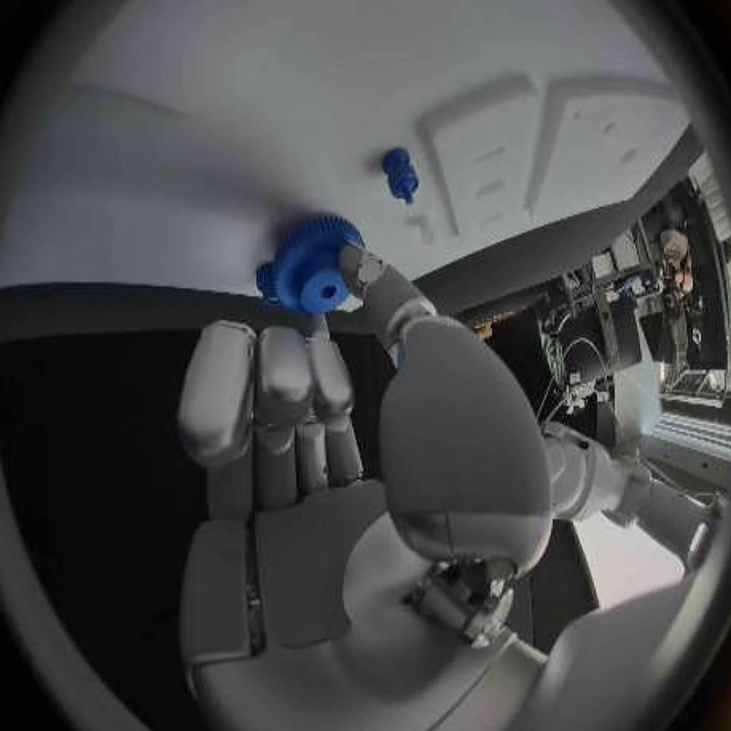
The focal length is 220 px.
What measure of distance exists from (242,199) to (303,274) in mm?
48

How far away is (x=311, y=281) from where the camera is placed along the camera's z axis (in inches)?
4.60

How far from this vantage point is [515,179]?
94mm

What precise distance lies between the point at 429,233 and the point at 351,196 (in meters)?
0.061

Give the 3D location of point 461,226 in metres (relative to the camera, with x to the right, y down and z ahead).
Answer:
(0.072, -0.083, 0.140)

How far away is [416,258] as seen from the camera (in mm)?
193

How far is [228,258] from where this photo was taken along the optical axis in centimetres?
11.3

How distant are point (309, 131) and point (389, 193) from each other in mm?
56

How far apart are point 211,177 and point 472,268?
298mm

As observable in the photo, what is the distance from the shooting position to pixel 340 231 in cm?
11.1

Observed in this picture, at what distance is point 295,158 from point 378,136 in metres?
0.035

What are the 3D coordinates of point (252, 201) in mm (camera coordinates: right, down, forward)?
(-54, -62, 82)

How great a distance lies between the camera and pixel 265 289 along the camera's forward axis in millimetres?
136

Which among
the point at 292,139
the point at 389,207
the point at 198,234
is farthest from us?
the point at 389,207

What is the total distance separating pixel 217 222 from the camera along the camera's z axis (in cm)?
8.4

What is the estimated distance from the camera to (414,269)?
0.714 feet

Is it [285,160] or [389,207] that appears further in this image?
[389,207]

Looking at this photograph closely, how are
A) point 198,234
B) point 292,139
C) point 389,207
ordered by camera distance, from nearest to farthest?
point 292,139, point 198,234, point 389,207

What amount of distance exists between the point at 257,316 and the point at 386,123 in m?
0.213

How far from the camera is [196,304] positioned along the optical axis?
0.155 metres

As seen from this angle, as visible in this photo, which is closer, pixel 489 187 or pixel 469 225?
pixel 489 187

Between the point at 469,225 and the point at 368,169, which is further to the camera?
the point at 469,225

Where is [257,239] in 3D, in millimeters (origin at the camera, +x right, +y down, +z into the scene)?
(-63, -59, 108)
